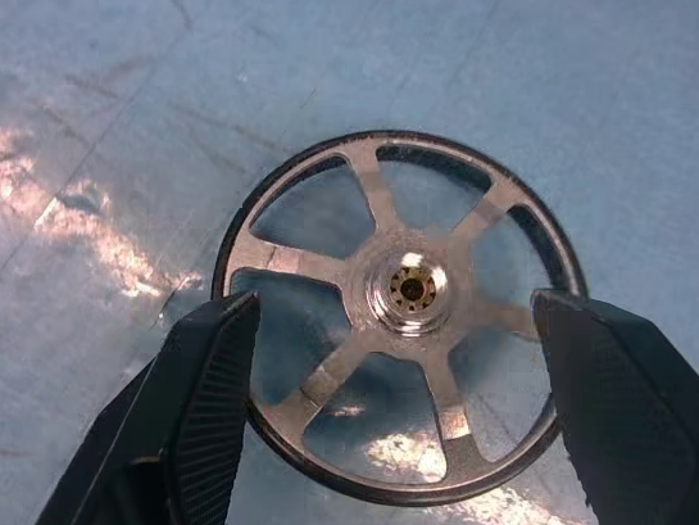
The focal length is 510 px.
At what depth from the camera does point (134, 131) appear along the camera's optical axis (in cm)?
13.9

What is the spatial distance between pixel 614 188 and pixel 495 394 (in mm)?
80

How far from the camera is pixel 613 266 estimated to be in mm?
158

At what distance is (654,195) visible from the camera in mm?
166

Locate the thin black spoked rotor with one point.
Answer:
(402, 315)

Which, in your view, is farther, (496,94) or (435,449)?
(496,94)

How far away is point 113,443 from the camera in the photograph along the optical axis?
0.205 feet

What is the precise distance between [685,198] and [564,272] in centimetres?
6.9

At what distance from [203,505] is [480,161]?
0.355 ft

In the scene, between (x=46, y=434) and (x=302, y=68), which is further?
(x=302, y=68)

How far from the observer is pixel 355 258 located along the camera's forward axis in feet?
0.41

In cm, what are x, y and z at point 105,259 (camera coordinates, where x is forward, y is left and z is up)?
(13.5, 6.5, 0.1)

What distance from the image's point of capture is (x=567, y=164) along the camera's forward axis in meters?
0.16

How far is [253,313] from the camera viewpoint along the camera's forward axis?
9.9cm

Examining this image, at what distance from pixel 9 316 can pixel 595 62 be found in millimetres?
194

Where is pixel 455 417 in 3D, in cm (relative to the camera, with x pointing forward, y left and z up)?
(11.4, -2.4, -3.5)

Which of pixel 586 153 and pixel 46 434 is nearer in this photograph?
pixel 46 434

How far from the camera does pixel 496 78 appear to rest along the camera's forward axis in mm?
162
